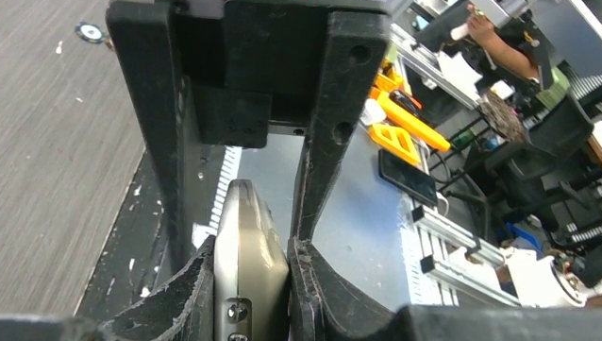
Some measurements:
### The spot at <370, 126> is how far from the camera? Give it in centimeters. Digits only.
87.1

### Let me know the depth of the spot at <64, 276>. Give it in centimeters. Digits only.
36.8

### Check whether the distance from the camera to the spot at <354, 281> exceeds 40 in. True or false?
False.

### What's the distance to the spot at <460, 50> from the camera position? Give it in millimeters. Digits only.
1428

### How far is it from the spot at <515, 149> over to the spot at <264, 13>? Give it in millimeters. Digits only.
2643

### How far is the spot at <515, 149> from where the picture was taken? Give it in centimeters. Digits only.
247.3

